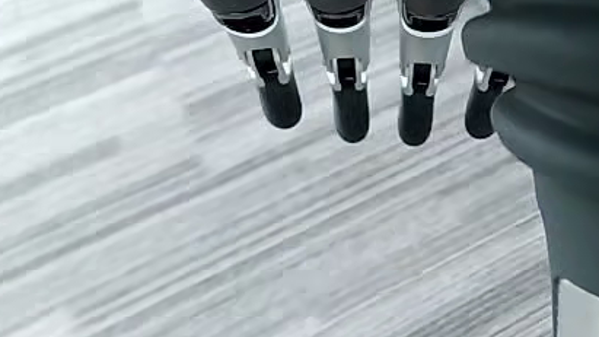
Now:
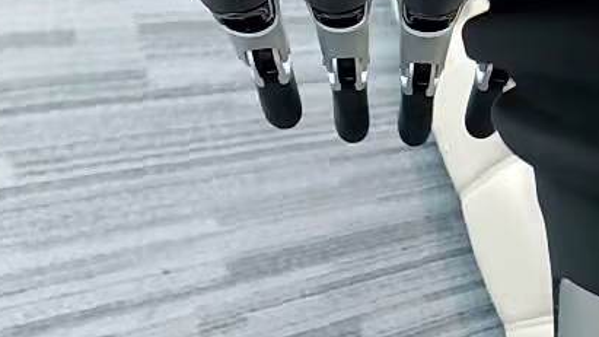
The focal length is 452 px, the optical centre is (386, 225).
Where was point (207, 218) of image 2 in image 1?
[305, 316]
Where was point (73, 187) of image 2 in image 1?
[141, 323]
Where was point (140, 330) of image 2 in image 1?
out of view
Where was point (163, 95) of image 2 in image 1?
[225, 178]
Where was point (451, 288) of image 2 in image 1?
out of view
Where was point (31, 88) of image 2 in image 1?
[80, 216]
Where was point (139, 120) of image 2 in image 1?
[201, 217]
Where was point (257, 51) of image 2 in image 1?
on the gripper
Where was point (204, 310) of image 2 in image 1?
out of view
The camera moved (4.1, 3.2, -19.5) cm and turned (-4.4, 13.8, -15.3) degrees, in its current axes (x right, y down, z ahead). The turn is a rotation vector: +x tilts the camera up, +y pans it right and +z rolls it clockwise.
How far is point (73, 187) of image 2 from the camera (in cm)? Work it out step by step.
Match in image 1: (141, 323)
Lens distortion: small
Corrected for the turn = (141, 323) rotated by (4.4, -13.8, 15.3) degrees = (-37, 206)
Disparity in x = -37 - 73 = -110 px
Pixels from centre = -37 - 386 = -423 px
Depth = (focal length * move right - pixels from centre * move ahead) / disparity = (452 * 4.1 - (-423) * (-19.5)) / (-110) = (1853.2 - 8248.5) / (-110) = -6395.3 / (-110) = 58.1 cm
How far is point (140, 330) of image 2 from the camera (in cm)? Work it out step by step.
Match in image 1: out of view, so can't triangulate
Estimated depth ~ 55.0 cm
